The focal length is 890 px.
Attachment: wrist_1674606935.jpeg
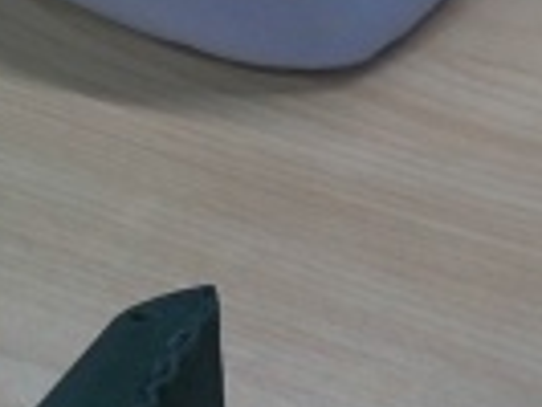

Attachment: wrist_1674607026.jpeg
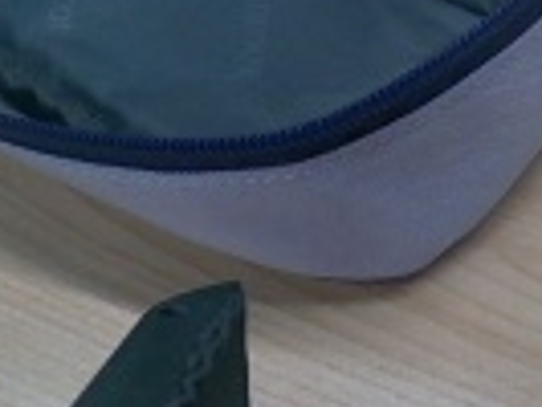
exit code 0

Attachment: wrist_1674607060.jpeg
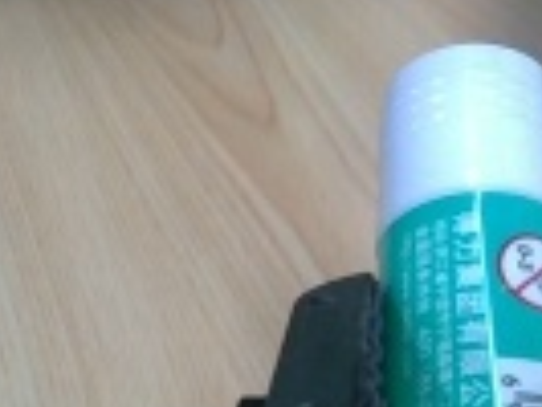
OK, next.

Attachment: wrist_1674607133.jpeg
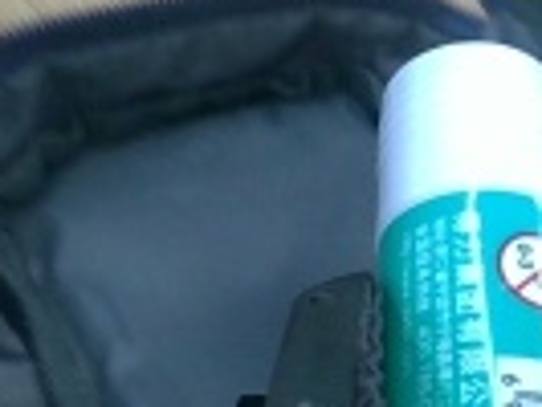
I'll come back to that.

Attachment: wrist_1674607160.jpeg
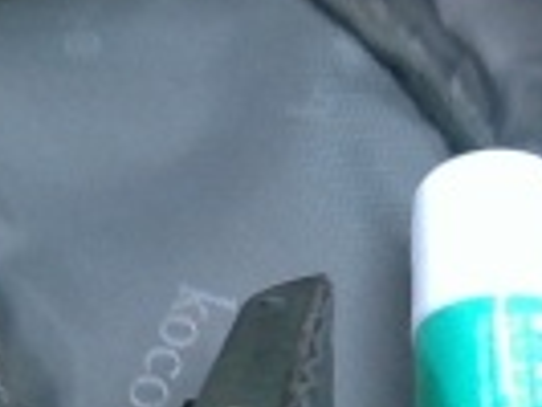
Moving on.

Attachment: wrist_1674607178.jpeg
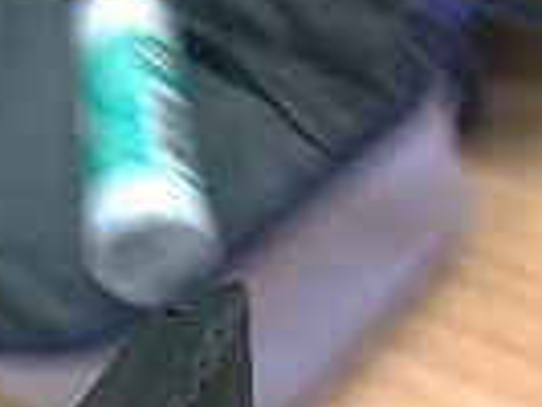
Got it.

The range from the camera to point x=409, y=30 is 21cm.
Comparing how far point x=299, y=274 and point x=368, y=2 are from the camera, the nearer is point x=299, y=274.
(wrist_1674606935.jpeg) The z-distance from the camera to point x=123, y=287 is 18cm.
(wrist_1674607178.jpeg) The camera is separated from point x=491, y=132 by 23cm.
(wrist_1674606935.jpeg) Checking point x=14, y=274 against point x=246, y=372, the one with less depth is point x=246, y=372.
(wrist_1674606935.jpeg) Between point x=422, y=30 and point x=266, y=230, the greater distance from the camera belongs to point x=422, y=30.
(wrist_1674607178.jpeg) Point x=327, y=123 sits 23cm from the camera.
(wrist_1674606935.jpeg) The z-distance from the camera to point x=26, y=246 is 20cm.
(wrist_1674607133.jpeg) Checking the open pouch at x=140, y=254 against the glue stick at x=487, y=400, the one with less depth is the glue stick.
